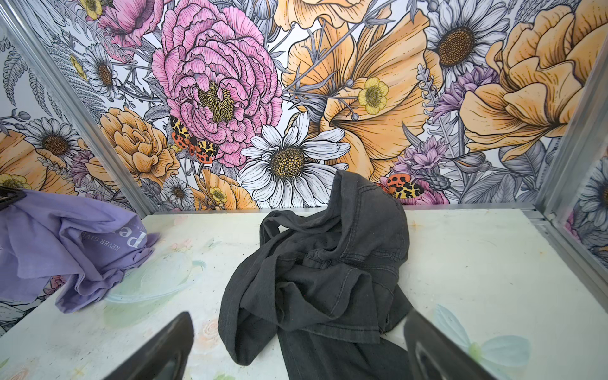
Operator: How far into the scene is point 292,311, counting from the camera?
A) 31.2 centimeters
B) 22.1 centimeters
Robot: A
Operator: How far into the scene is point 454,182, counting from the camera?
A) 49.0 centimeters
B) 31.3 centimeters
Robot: A
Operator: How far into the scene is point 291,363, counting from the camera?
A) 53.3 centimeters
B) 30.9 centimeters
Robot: B
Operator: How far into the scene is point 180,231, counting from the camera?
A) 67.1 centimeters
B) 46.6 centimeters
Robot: A
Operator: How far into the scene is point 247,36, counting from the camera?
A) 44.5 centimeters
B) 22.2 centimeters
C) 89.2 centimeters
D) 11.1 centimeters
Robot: A
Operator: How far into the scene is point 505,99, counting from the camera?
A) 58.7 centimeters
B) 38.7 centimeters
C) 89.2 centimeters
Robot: B
